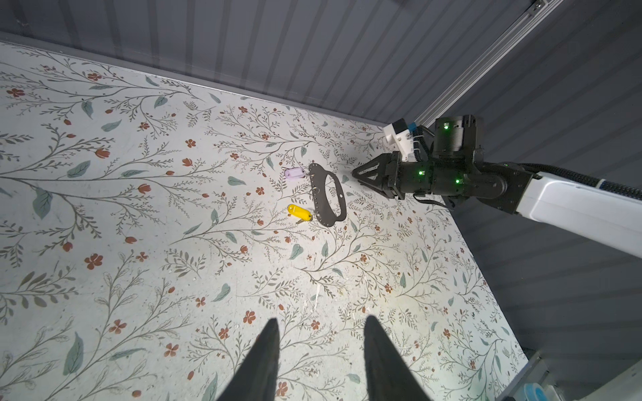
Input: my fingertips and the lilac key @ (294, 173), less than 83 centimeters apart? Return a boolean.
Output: true
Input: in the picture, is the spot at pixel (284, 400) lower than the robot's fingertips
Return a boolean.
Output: true
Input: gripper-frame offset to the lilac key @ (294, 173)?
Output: left 6 centimeters / down 8 centimeters / forward 39 centimeters
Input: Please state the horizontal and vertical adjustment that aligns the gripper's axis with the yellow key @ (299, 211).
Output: left 4 centimeters / down 13 centimeters
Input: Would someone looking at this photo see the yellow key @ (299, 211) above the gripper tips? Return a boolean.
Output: true
